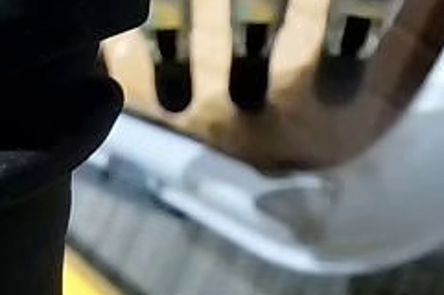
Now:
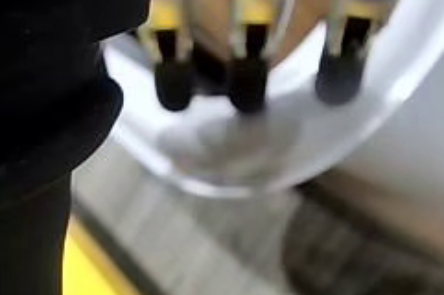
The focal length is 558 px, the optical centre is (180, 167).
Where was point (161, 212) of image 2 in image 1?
[214, 280]
